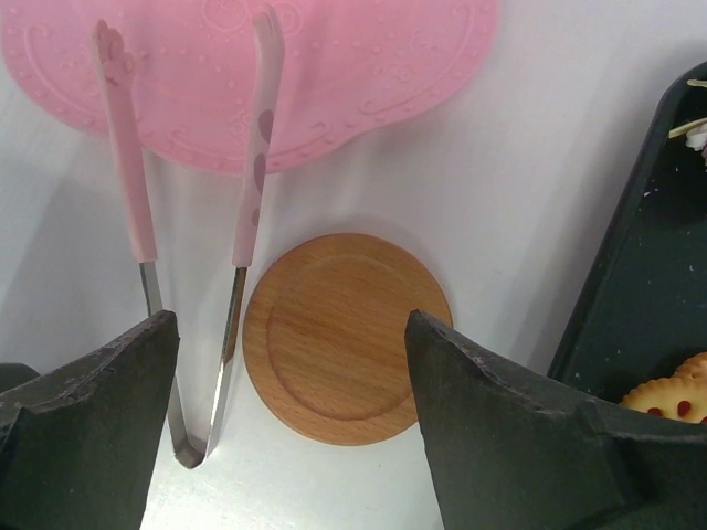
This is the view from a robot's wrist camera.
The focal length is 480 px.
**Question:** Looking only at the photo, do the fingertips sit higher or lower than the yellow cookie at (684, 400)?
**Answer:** higher

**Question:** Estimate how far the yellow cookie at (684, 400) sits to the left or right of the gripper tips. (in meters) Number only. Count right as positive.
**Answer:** 0.15

